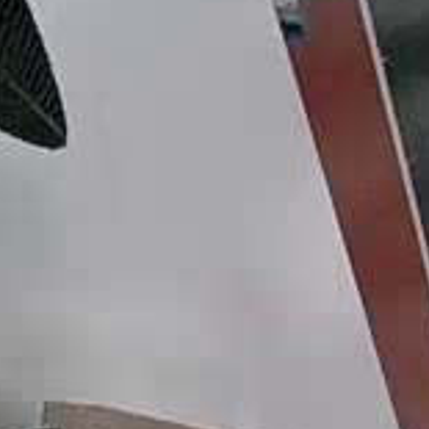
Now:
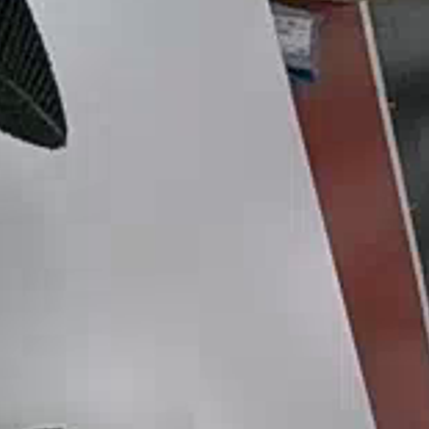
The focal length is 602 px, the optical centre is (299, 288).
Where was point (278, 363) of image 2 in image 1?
[277, 283]
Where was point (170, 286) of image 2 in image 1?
[159, 194]
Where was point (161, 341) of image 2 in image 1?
[153, 250]
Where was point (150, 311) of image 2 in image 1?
[140, 218]
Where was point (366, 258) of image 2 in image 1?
[366, 217]
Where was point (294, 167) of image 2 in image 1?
[285, 84]
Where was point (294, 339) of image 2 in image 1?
[293, 259]
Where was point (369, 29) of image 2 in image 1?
out of view
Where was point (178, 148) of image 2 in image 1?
[160, 52]
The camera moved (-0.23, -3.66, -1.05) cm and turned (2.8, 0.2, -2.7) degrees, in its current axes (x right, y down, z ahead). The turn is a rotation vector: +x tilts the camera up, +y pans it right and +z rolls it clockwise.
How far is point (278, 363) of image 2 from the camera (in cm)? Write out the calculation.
Same point in image 1: (277, 283)
Lens distortion: small
With the camera's turn undone = (277, 283) rotated by (-2.8, -0.2, 2.7) degrees = (274, 311)
Shift in y = 311 - 363 = -52 px
Pixels from centre = 311 - 288 = 23 px
Depth = (focal length · move down - pixels from centre · move ahead) / shift = (602 · (-3.66) - 23 · (-1.05)) / (-52) = (-2203.32 - (-24.15)) / (-52) = -2179.17 / (-52) = 41.9 cm
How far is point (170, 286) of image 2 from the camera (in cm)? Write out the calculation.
Same point in image 1: (159, 194)
Lens distortion: small
With the camera's turn undone = (159, 194) rotated by (-2.8, -0.2, 2.7) degrees = (162, 217)
Shift in y = 217 - 286 = -69 px
Pixels from centre = 217 - 288 = -71 px
Depth = (focal length · move down - pixels from centre · move ahead) / shift = (602 · (-3.66) - (-71) · (-1.05)) / (-69) = (-2203.32 - 74.55) / (-69) = -2277.87 / (-69) = 33.0 cm
